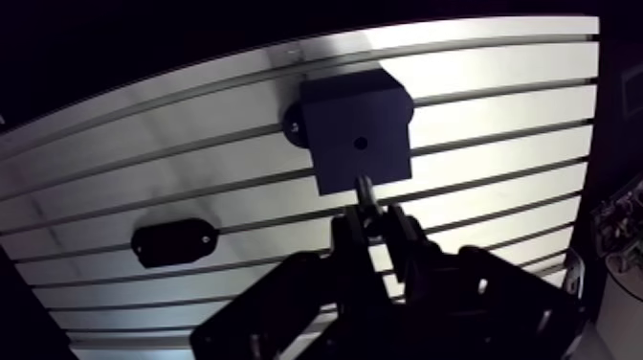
Of the dark blue block near (359, 134) and the slim metal bolt near (365, 191), the more remote from the camera is the dark blue block.
Going straight from the spot at (503, 248) to the dark blue block near (359, 134) covers 11.4 inches.
Taking depth into account, the slim metal bolt near (365, 191) and the spot at (121, 277) are 14.4 inches apart.
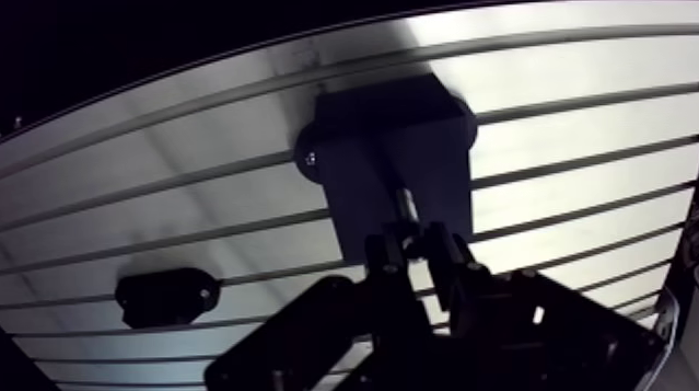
Of the spot at (629, 144) and the black block near (364, 130), the more remote from the camera is the spot at (629, 144).
Going straight from the black block near (364, 130) to the slotted tabletop near (578, 85) covers 6.6 inches.
Taking depth into account, the spot at (480, 130) and the spot at (54, 180) are 12.7 inches apart.
